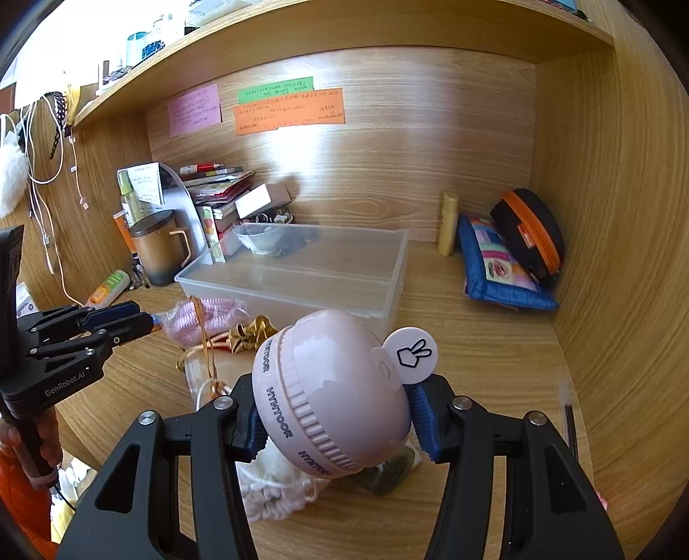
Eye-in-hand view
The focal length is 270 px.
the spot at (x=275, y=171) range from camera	44 centimetres
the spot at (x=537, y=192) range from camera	32 centimetres
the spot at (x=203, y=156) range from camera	44 centimetres
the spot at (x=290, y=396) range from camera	7 centimetres
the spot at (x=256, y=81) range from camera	34 centimetres
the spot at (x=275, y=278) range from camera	39 centimetres
